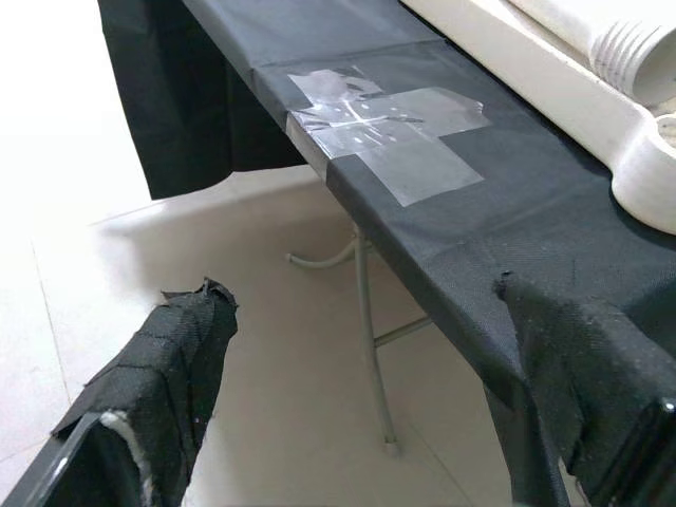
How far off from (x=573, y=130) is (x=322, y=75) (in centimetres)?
18.1

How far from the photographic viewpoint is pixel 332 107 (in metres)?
0.293

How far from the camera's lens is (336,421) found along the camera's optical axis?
0.871 meters

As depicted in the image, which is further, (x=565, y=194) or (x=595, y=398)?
(x=565, y=194)

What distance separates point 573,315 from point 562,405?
0.016m

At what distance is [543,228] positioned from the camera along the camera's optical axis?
0.724 ft

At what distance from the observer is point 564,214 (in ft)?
0.753

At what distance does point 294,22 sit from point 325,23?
29mm

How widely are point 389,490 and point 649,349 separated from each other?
2.794 ft

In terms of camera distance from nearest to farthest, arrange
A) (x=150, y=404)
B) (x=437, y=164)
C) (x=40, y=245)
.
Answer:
(x=150, y=404)
(x=437, y=164)
(x=40, y=245)

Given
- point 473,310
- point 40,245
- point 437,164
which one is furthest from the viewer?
point 40,245

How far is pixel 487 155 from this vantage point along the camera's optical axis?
264 millimetres

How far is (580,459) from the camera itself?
0.235 ft

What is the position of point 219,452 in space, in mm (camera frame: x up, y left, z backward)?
(-388, 234, -824)

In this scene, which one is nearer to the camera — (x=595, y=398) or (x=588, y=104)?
(x=595, y=398)

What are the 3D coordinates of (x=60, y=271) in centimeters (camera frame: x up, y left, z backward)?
(-4.7, 71.1, -107.9)

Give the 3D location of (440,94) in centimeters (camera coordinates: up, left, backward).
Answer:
(11.8, -7.5, -31.3)

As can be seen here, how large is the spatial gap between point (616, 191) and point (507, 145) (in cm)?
6.9

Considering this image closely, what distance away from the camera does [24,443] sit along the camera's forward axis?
802 mm

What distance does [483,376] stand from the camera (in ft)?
0.561

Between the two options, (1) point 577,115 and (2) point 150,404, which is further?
(1) point 577,115

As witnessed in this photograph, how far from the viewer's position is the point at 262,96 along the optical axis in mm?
325
